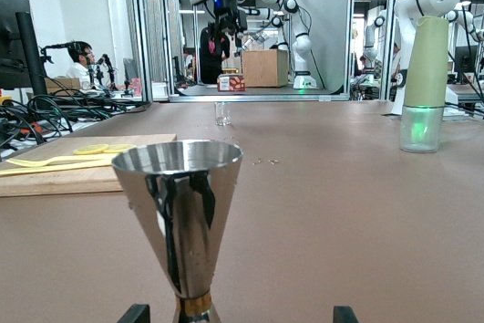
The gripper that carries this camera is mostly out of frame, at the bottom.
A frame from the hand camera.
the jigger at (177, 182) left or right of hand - Left.
